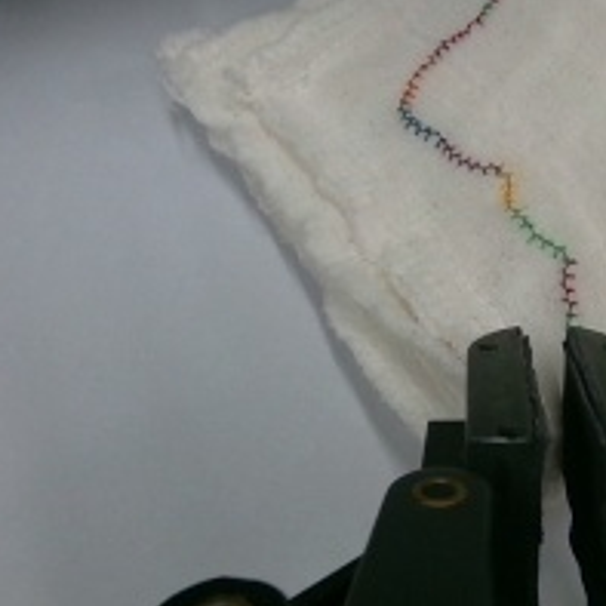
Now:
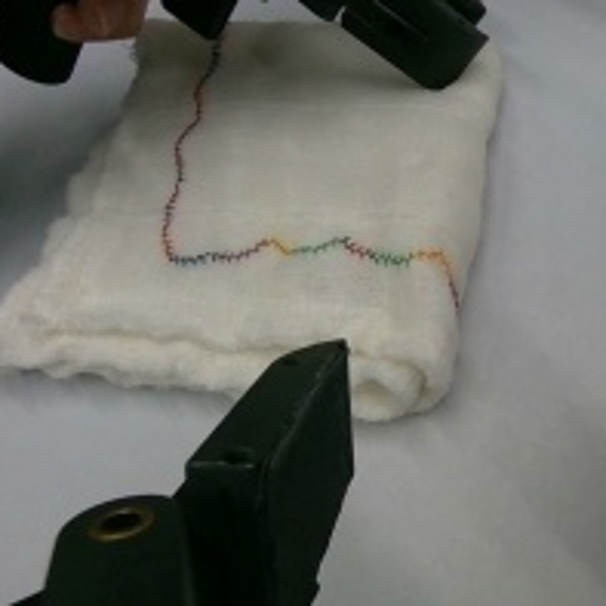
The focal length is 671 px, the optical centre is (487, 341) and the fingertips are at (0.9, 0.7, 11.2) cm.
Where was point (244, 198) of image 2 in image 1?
[520, 98]
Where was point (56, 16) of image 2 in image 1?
out of view
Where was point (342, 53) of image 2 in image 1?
out of view
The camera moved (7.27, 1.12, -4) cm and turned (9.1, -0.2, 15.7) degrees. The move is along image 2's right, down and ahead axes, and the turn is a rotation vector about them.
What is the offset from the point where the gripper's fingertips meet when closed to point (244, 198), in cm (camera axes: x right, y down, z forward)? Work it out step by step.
Match in image 1: (520, 98)
Lens distortion: small
Corrected for the turn = (520, 98) rotated by (-9.1, 0.2, -15.7) degrees = (471, 212)
Parallax in x = 471 - 244 = 227 px
Pixels from centre = 471 - 487 = -16 px
Depth = (focal length · move right - pixels from centre · move ahead) / parallax = (671 · 7.27 - (-16) · (-4)) / 227 = (4878.17 - 64) / 227 = 4814.17 / 227 = 21.2 cm
Right of the camera = (x - centre x) · depth / focal length = (244 - 487) · 21.2 / 671 = -7.7 cm
Down from the camera = (y - centre y) · depth / focal length = (198 - 341) · 21.2 / 671 = -4.5 cm
Offset = (right, down, depth) - fingertips = (-7.7, -4.5, 21.2) - (0.9, 0.7, 11.2) = (-8.6, -5.2, 10.0) cm
If I closed now, would that point be between the fingertips? no
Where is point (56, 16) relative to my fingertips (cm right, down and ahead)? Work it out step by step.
Match in image 1: out of view, so can't triangulate
Estimated depth ≈ 19.4 cm
Right of the camera ≈ -12.6 cm
Down from the camera ≈ -9.5 cm
Offset = (right, down, depth) - fingertips = (-12.6, -9.5, 19.4) - (0.9, 0.7, 11.2) = (-13.5, -10.2, 8.2) cm
If I closed now, would that point be between the fingertips? no
